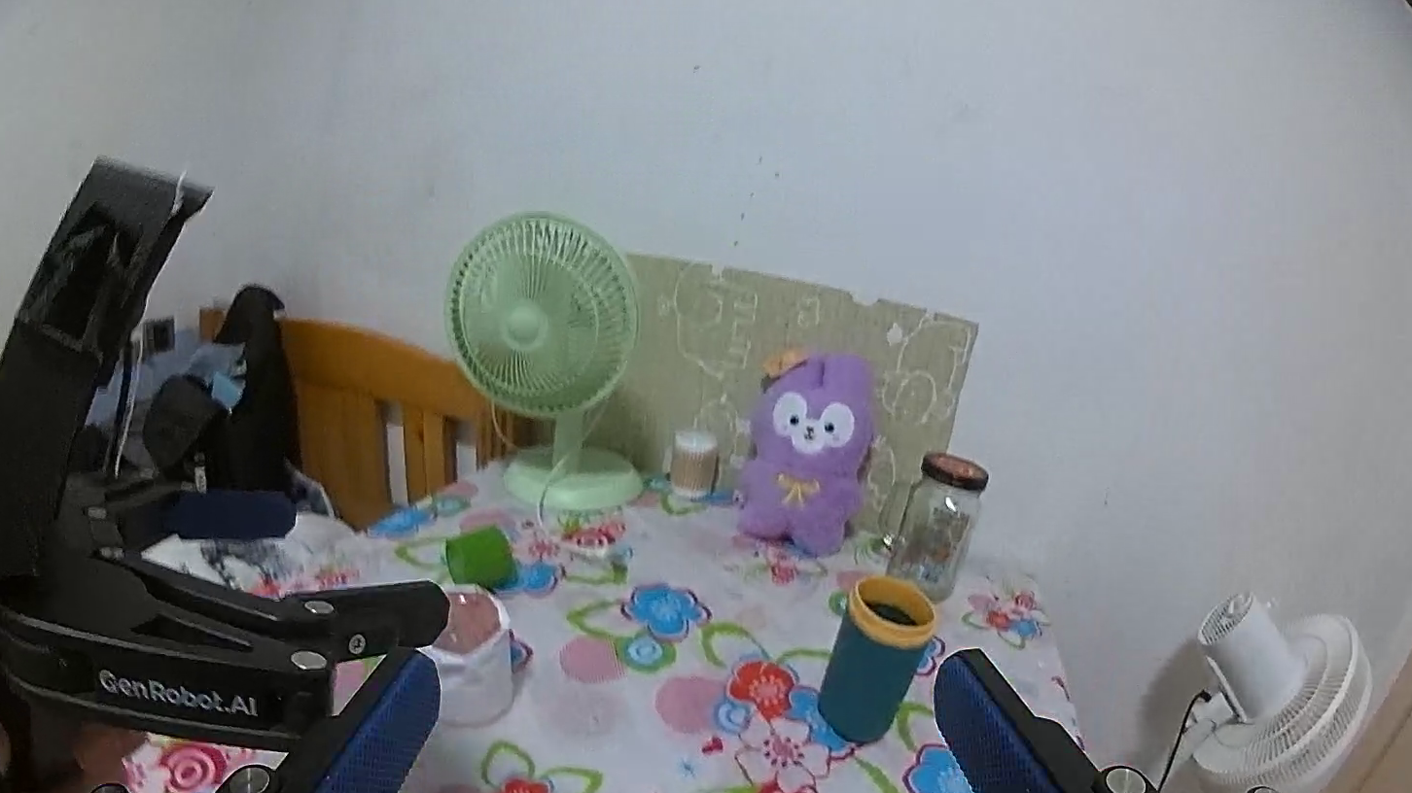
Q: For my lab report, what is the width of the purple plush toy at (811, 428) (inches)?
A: about 5.1 inches
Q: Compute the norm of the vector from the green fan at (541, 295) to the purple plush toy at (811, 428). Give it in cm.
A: about 32.4 centimetres
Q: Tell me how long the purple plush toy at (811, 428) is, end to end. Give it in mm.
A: about 222 millimetres
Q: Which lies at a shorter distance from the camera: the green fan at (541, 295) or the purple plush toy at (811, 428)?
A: the green fan
